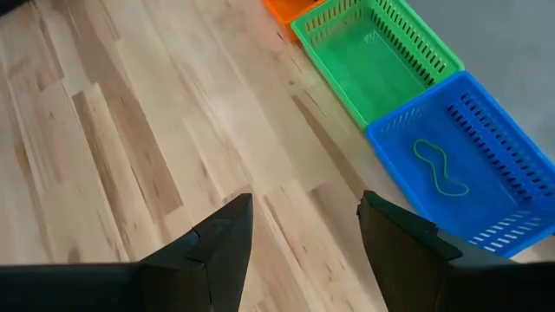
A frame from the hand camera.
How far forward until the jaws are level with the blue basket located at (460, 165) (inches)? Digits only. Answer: 7.0
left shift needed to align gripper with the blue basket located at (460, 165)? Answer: no
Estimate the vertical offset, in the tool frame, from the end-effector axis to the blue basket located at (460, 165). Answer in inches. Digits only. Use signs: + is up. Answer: -2.2
